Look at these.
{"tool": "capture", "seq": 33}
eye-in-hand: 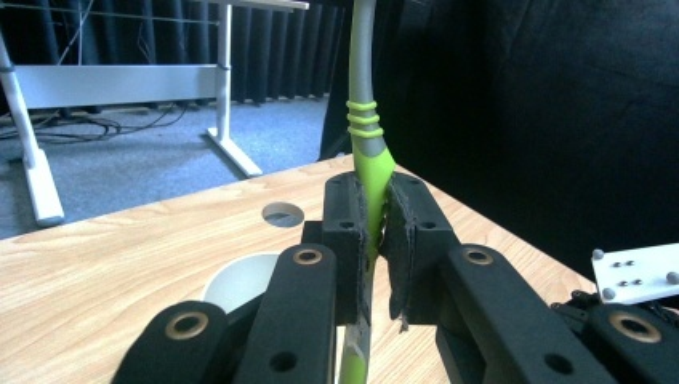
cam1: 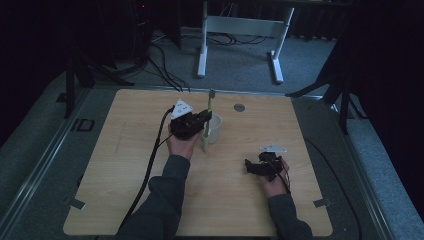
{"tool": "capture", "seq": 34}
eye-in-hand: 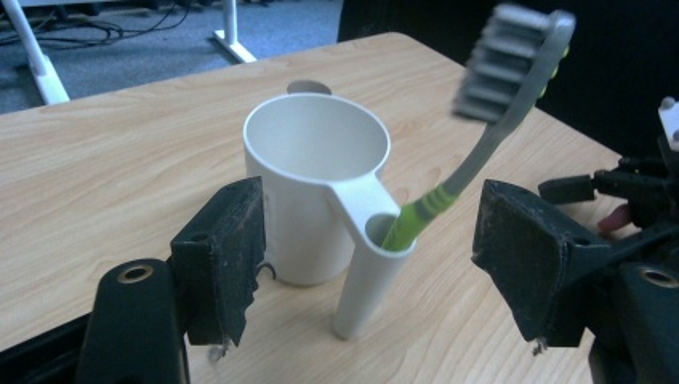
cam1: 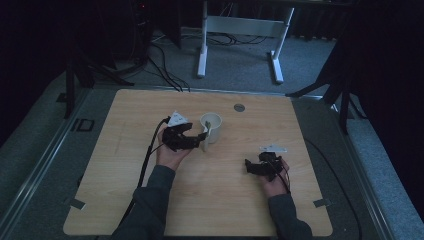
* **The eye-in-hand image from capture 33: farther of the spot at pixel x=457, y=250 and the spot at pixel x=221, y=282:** the spot at pixel x=221, y=282
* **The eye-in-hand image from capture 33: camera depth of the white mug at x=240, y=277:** 20.8cm
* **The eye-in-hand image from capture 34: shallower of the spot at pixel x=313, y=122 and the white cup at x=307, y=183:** the white cup at x=307, y=183
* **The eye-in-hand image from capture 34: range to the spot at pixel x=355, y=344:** 20.4cm
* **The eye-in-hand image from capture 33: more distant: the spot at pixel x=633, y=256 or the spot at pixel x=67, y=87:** the spot at pixel x=67, y=87
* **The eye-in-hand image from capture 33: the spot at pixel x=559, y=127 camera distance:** 106.7cm
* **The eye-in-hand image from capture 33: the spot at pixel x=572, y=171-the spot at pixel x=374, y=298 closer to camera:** the spot at pixel x=374, y=298
